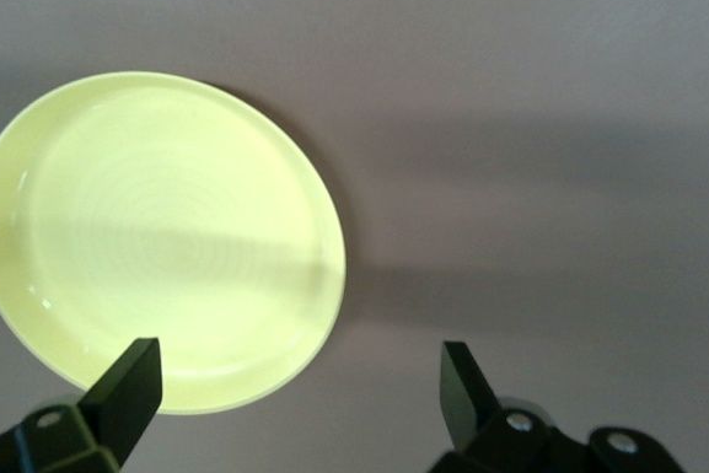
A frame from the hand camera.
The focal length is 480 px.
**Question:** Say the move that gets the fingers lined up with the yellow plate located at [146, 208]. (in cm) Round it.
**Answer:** 9 cm left, then 4 cm up

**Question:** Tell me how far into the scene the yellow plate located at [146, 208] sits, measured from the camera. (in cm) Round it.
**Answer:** ~25 cm

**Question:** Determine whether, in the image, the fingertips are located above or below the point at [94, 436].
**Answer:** above

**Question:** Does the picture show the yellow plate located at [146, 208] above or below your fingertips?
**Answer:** above

